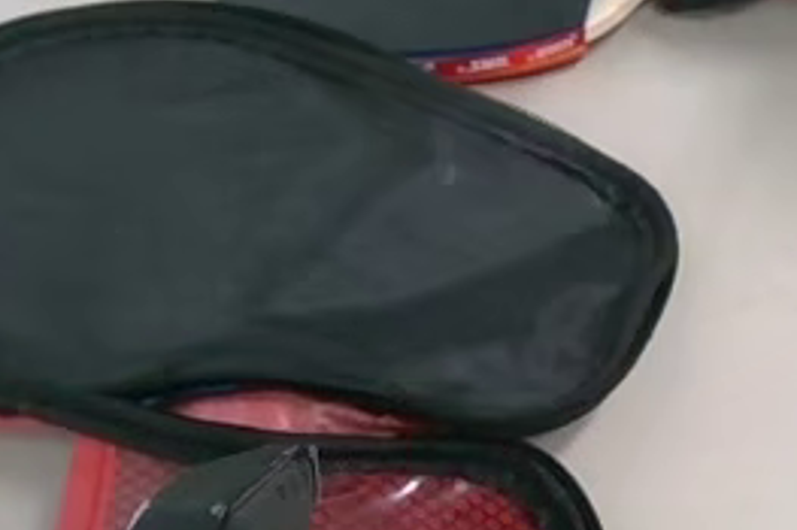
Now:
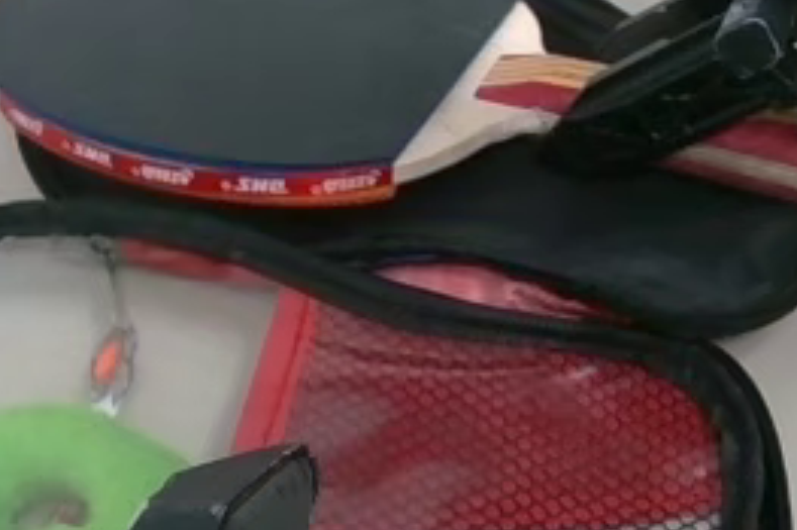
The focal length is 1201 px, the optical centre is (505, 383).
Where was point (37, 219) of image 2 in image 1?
out of view
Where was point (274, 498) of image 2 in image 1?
on the gripper
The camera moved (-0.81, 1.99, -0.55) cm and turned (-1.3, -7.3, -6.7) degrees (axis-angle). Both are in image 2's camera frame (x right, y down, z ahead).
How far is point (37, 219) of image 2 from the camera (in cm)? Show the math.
Match in image 1: out of view, so can't triangulate
Estimated depth ≈ 28.1 cm
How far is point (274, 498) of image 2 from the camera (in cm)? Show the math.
Match in image 1: it moves with the camera, so can't triangulate
Estimated depth ≈ 8.7 cm
